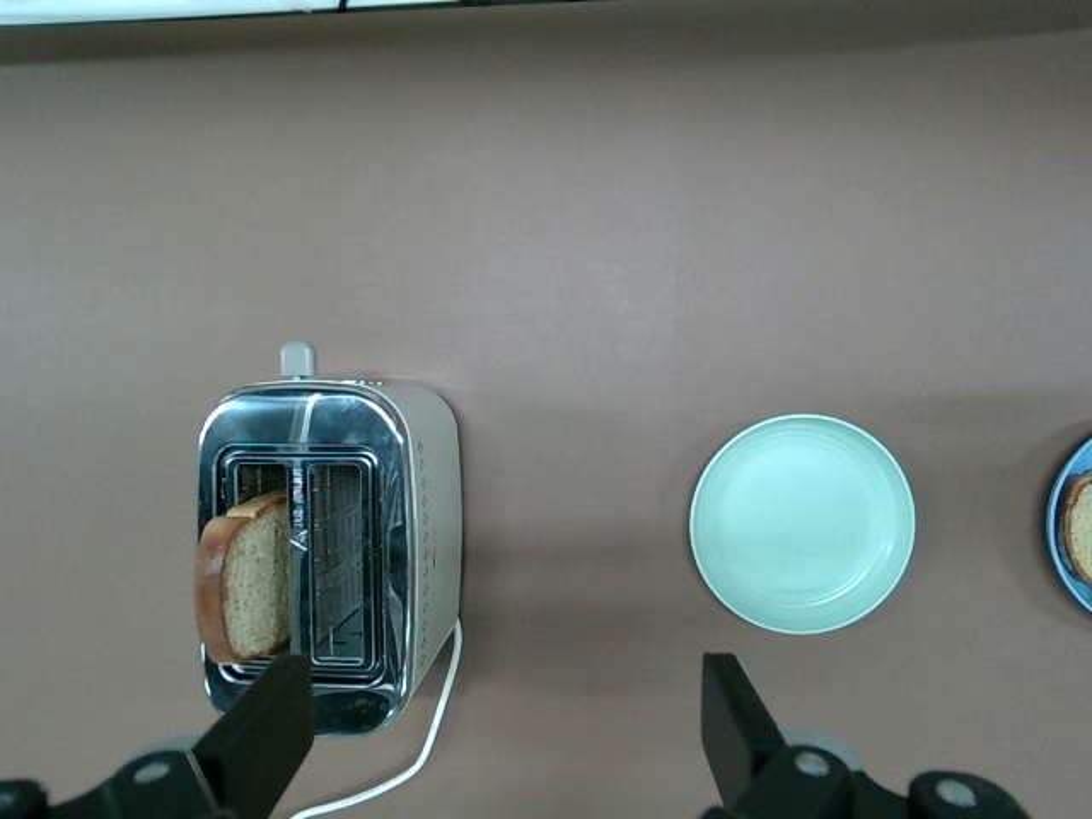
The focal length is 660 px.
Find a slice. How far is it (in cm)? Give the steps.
Location: (241, 572)
Edges: (242, 504), (242, 661)
Span in pixels = 661 - 504 = 157 px
Actual span ≈ 10.2 cm
Depth = focal length · actual span / span in pixels = 660 · 10.2 / 157 = 42.9 cm
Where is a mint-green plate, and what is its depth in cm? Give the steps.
Location: (802, 512)
Edges: (690, 524), (913, 524)
Span in pixels = 913 - 690 = 223 px
Actual span ≈ 19.8 cm
Depth = focal length · actual span / span in pixels = 660 · 19.8 / 223 = 58.6 cm
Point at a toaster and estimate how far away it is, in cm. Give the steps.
Location: (362, 453)
Edges: (330, 379), (330, 734)
Span in pixels = 734 - 379 = 355 px
Actual span ≈ 24.8 cm
Depth = focal length · actual span / span in pixels = 660 · 24.8 / 355 = 46.1 cm
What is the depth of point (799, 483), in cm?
60.2
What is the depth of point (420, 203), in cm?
61.9
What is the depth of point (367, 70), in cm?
61.6
